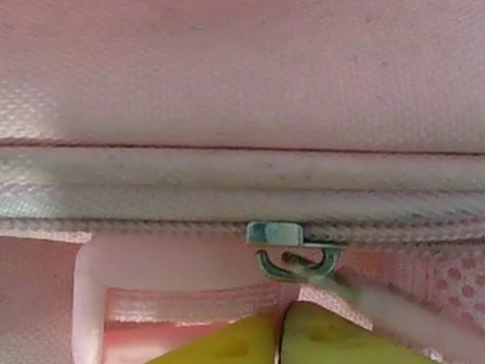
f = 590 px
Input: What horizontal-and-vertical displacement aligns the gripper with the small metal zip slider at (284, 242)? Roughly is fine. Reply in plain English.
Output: Aiming the tool tip at the small metal zip slider at (284, 242) without moving forward requires 0 mm to the left and 23 mm up.
